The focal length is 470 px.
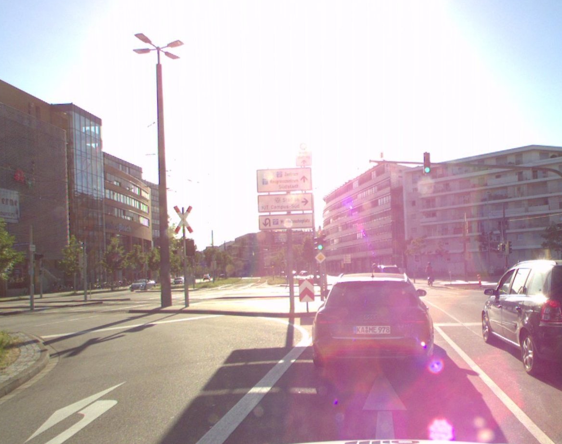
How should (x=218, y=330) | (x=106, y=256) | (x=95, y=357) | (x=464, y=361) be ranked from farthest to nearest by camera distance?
(x=106, y=256) → (x=218, y=330) → (x=95, y=357) → (x=464, y=361)

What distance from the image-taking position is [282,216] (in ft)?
56.1

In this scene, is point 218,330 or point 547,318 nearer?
point 547,318

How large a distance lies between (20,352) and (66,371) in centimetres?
235

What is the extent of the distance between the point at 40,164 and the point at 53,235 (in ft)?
32.6

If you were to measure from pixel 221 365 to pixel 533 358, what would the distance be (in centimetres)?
491

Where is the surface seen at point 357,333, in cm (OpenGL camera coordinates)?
(106, -149, -617)

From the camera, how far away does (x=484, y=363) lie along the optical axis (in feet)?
22.1

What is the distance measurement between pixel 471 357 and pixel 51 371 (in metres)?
7.20

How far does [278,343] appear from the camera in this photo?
9.71 m

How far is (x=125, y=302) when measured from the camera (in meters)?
34.2

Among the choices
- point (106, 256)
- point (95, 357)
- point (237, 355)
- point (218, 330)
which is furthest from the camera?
point (106, 256)

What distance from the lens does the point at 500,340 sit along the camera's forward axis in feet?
27.0

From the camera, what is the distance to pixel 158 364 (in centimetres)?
861

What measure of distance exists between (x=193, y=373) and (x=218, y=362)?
2.48ft

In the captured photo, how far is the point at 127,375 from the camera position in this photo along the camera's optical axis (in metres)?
7.80

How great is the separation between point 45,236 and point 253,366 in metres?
71.2

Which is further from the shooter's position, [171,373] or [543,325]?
[171,373]

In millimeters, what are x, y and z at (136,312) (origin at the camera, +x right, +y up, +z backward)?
(-6045, -4015, -22086)

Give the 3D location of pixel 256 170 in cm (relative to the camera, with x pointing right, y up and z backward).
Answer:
(-67, 175, -1747)

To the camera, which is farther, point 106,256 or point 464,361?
point 106,256

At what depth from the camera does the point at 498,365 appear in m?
6.41

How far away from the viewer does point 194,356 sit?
29.6 feet
